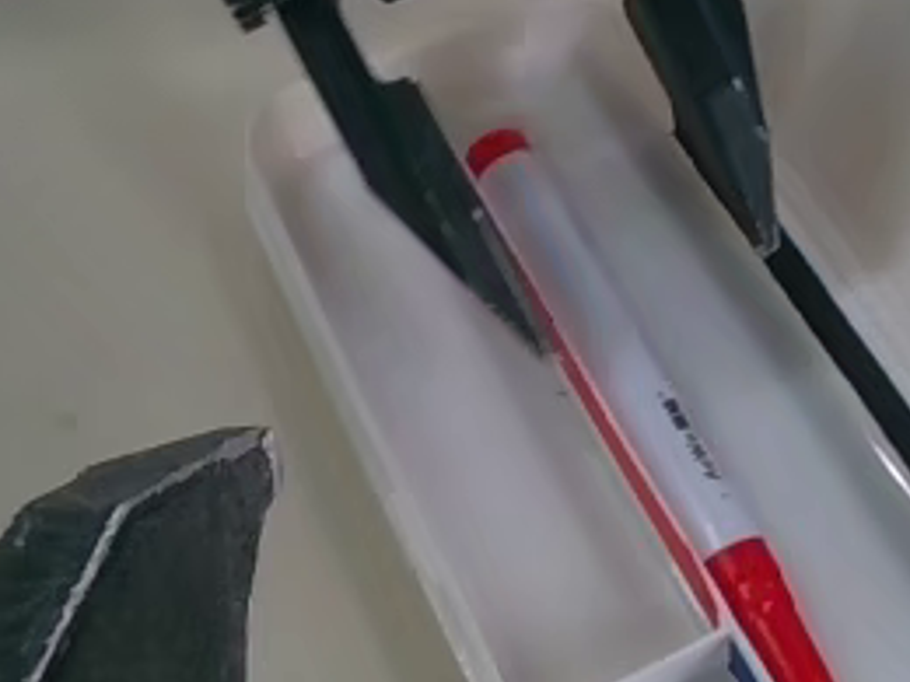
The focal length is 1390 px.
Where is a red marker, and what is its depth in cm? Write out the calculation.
Pixel: (617, 379)
Endpoints: (616, 457), (689, 415)
Size in the image = sqrt((689 - 616)**2 + (457 - 415)**2) = 84 px
Physical size ~ 1.4 cm
Depth = focal length * physical size / size in the image = 1390 * 1.4 / 84 = 23.2 cm
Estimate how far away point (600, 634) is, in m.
0.226
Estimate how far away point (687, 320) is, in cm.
25.6
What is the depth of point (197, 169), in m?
0.274
